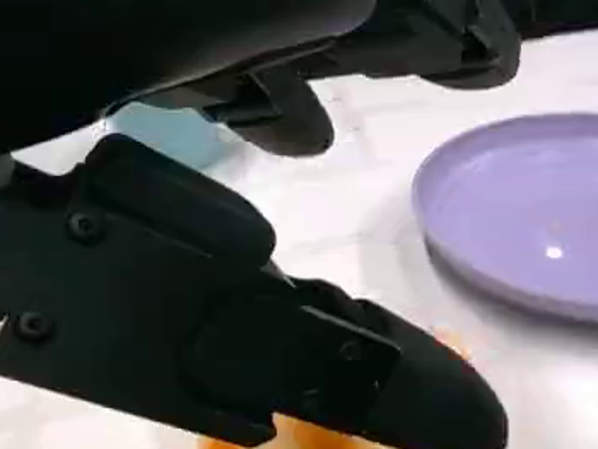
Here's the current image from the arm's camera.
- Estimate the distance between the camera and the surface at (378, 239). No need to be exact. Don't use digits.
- thirty-eight centimetres
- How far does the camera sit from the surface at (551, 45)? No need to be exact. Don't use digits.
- sixty-one centimetres
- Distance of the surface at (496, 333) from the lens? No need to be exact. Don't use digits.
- thirty-one centimetres
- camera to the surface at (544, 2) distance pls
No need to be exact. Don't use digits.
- ninety centimetres
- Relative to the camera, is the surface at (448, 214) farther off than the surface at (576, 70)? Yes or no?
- no
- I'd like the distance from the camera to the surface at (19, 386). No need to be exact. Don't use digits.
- thirty-two centimetres
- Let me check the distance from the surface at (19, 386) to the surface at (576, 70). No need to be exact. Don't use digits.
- forty-eight centimetres
